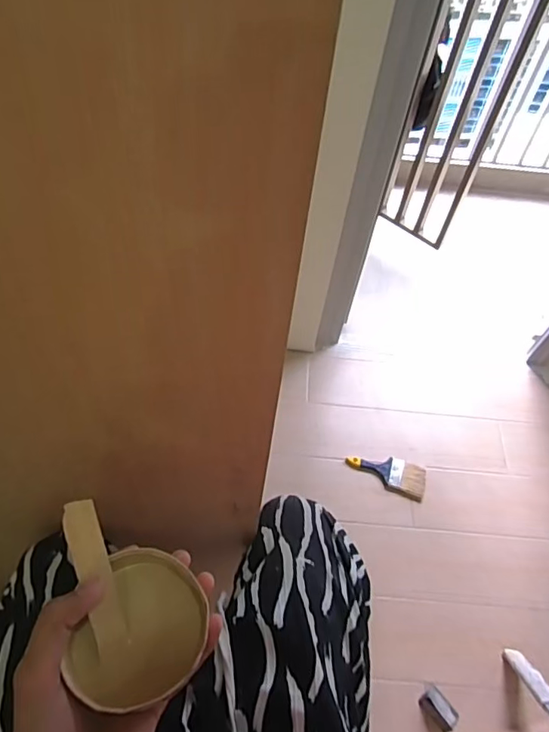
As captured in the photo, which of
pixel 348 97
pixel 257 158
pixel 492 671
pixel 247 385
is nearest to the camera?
pixel 257 158

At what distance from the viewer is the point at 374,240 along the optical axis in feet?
6.592

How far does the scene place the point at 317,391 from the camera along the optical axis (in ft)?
5.772

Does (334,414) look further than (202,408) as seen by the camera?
Yes

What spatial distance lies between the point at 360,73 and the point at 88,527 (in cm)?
107.1

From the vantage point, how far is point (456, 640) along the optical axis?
138.7 centimetres

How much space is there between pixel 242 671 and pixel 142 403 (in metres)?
0.341

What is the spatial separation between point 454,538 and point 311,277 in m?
0.842

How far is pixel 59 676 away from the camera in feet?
0.915

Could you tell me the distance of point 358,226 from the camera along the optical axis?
140.3cm

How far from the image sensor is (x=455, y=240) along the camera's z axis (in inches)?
75.38

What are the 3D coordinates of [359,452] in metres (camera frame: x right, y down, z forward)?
(0.262, 0.267, 1.614)

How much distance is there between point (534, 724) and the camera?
4.062 feet

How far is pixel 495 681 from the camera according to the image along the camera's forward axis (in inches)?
52.21

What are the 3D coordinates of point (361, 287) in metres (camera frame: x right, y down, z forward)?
(0.346, -0.314, 2.065)

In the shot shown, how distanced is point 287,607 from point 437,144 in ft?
5.487

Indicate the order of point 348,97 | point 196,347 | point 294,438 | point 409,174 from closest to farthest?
point 196,347, point 348,97, point 294,438, point 409,174

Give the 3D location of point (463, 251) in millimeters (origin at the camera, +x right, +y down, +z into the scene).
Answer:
(694, -420, 1907)

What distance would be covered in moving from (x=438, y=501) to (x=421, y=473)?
9.2cm

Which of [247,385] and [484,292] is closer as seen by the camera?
[247,385]

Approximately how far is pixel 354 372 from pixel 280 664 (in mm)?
1266

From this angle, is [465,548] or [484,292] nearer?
[465,548]

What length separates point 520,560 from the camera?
4.661ft
